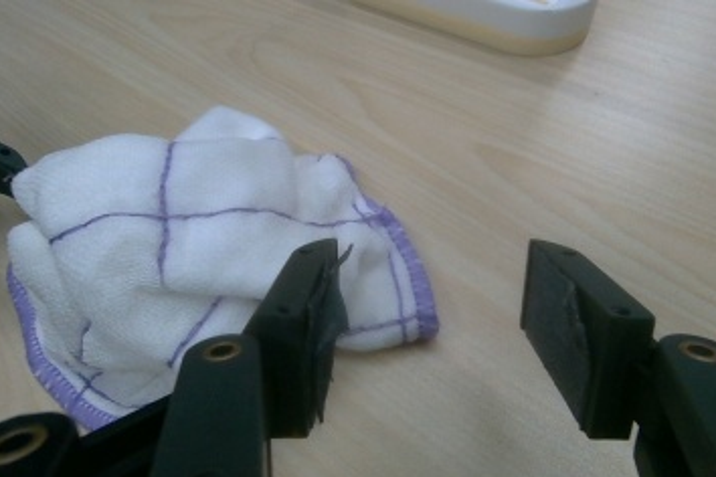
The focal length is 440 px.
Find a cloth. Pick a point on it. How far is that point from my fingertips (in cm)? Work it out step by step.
Where the fingertips would meet: at (426, 268), depth ~ 11.2 cm
Cloth: at (166, 227), depth ~ 11.5 cm
Forward = object depth - fingertip depth = 11.5 - 11.2 = 0.3 cm
Right of the fingertips ~ -6.8 cm
Down from the fingertips ~ -1.0 cm
Total distance = sqrt(forward**2 + right**2 + down**2) = sqrt(0.3**2 + (-6.8)**2 + (-1.0)**2) = 6.9 cm
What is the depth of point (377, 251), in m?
0.153
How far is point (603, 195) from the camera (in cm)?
17.9
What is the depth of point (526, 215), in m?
0.176
